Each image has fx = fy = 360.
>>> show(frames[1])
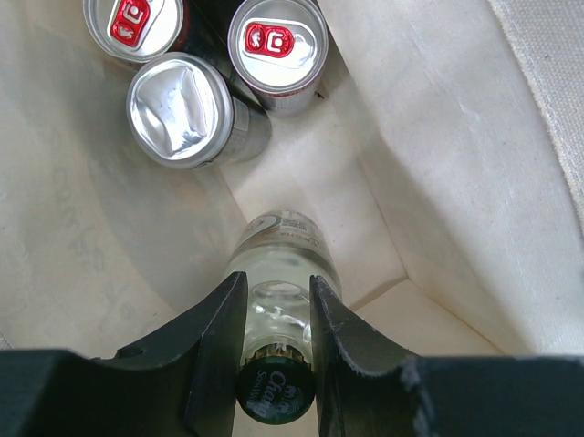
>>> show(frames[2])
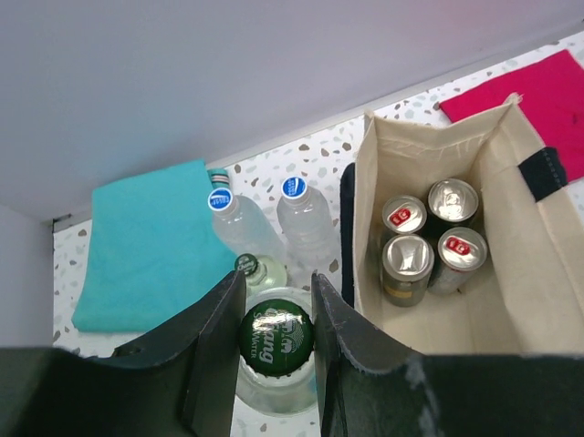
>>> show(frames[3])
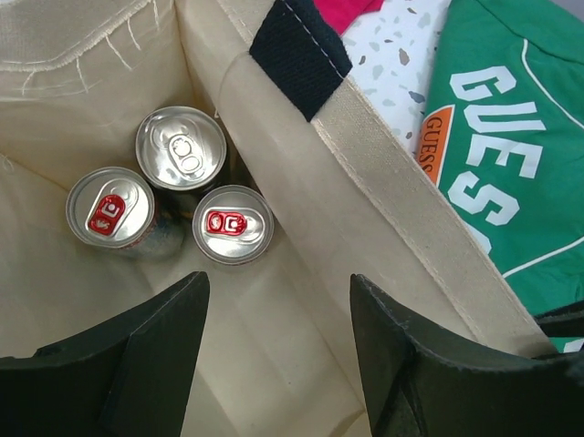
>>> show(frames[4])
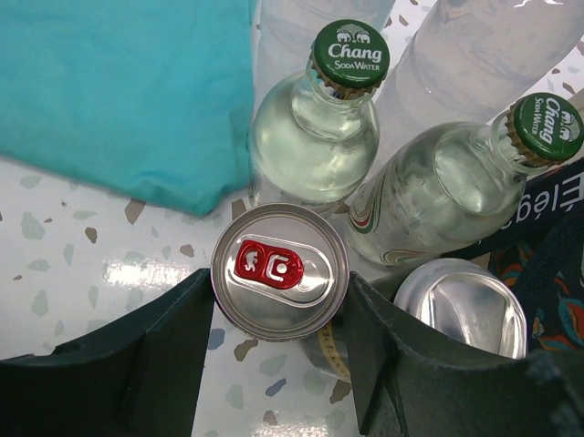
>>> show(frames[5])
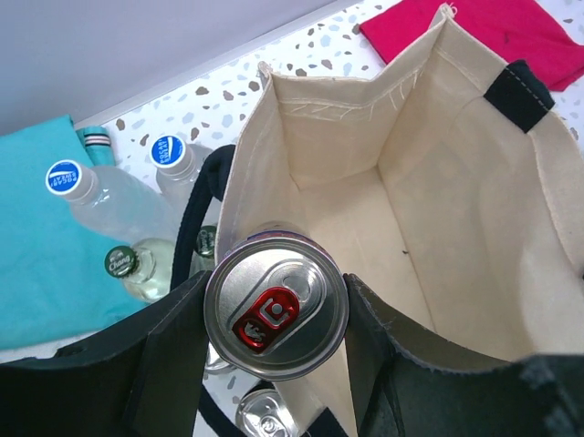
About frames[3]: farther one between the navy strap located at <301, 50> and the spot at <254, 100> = spot at <254, 100>
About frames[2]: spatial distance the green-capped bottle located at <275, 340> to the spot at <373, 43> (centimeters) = 55.5
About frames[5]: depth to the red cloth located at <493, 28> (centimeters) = 49.9
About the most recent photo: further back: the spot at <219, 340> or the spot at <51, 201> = spot at <51, 201>
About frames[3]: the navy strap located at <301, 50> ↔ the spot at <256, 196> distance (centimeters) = 11.3
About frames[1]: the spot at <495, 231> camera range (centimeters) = 14.1
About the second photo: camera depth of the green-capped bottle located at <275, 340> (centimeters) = 12.2
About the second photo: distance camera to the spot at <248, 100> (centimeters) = 58.3
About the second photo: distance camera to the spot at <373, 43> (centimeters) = 55.6
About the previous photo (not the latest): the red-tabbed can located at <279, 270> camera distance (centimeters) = 12.9
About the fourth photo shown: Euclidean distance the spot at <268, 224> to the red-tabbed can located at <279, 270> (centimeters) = 1.8
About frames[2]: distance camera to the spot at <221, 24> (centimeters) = 45.6
